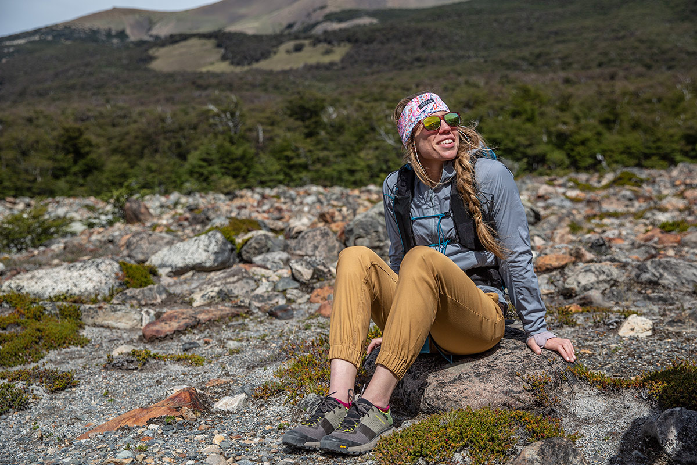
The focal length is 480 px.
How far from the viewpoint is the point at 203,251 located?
783cm

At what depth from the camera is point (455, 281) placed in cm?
252

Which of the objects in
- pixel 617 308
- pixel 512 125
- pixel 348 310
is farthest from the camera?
pixel 512 125

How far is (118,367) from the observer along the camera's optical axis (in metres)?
4.36

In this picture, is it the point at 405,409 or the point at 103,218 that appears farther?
the point at 103,218

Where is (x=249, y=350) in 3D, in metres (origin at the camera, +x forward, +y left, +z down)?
(4.64, 0.96, 1.14)

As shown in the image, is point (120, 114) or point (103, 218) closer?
point (103, 218)

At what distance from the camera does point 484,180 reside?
2.75 meters

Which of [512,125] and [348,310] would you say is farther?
[512,125]

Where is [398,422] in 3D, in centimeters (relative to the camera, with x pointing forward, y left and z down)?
(288, -30, 114)

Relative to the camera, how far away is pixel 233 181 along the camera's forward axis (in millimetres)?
18969

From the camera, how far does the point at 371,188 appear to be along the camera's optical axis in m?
17.7

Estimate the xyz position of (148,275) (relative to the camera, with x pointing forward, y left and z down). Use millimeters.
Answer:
(7312, 3058, 652)

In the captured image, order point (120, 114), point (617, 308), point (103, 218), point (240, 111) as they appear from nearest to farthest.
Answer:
1. point (617, 308)
2. point (103, 218)
3. point (240, 111)
4. point (120, 114)

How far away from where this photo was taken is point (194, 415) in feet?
10.1

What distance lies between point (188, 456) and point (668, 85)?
41358 millimetres

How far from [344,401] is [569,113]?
28.7 metres

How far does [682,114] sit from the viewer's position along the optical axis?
2417 cm

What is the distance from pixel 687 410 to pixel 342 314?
69.4 inches

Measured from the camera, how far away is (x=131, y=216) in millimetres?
12805

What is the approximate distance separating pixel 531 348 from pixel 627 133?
23.8m

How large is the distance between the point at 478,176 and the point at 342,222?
774 centimetres

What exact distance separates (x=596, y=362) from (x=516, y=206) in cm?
162
